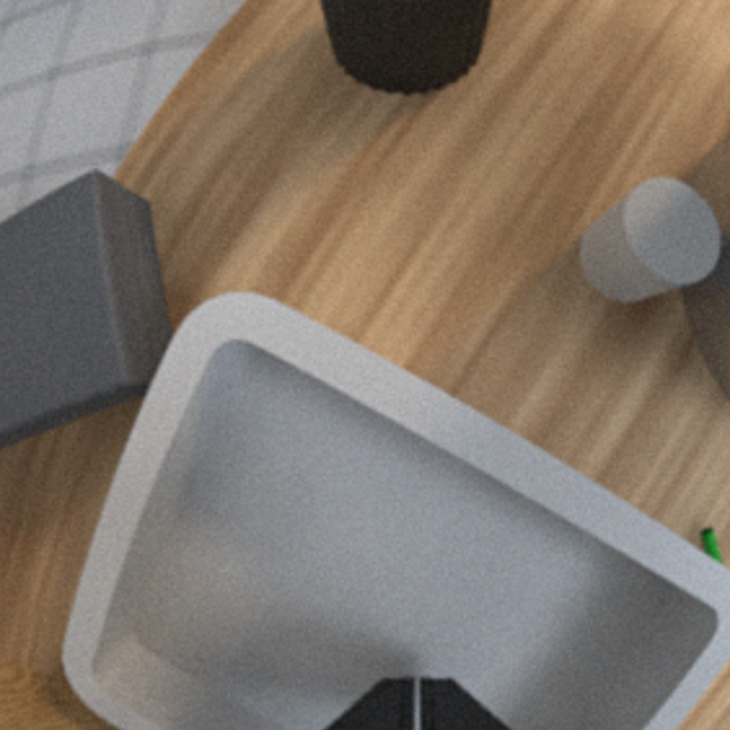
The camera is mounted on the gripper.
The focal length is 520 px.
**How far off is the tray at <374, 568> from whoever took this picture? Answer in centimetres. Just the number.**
8.8

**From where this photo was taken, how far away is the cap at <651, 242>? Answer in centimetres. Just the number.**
6.8

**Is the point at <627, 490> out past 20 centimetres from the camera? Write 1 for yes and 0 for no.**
0

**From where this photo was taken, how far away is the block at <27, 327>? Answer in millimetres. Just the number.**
76

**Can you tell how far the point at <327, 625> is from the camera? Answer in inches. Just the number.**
3.5

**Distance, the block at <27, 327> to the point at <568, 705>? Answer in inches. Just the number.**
5.0

